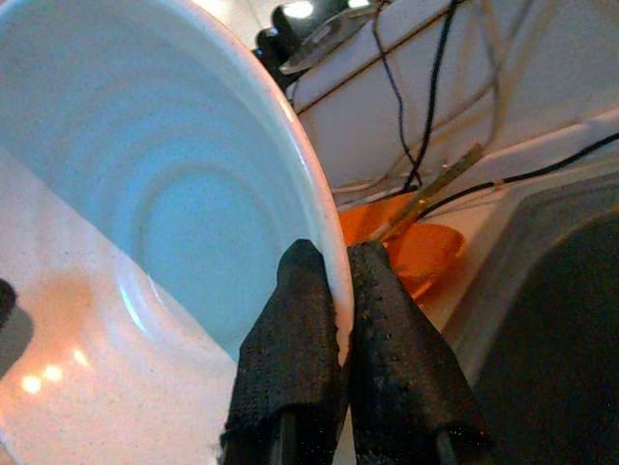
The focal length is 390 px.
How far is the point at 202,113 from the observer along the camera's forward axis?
0.117 m

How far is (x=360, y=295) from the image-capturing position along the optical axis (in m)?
0.072

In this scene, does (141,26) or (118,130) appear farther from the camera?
(118,130)

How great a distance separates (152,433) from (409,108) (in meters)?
0.430

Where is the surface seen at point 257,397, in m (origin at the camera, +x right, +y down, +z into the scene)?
(-0.008, 0.025, 0.057)

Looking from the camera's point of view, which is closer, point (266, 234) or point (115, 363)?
point (266, 234)

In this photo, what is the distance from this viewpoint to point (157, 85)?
118mm

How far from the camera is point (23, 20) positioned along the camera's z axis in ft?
0.335

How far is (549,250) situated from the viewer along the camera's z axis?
0.298 metres

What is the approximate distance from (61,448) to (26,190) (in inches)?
3.84

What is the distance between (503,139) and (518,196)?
0.248 feet

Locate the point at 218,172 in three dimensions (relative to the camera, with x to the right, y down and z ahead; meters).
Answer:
(-0.031, -0.018, 0.129)

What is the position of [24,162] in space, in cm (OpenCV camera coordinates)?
(-10.5, -2.4, 14.1)

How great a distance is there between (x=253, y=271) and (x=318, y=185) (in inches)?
2.69

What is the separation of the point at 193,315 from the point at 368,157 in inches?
17.29

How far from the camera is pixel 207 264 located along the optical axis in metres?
0.143

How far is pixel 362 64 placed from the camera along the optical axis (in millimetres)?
480

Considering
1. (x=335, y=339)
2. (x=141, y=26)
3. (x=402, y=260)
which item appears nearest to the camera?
(x=335, y=339)

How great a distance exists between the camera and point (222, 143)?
0.395ft

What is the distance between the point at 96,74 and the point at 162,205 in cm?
5.0

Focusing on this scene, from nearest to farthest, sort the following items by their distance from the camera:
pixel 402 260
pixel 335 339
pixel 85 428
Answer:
1. pixel 335 339
2. pixel 85 428
3. pixel 402 260

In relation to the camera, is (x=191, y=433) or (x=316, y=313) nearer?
(x=316, y=313)

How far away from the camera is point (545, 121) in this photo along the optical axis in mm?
400
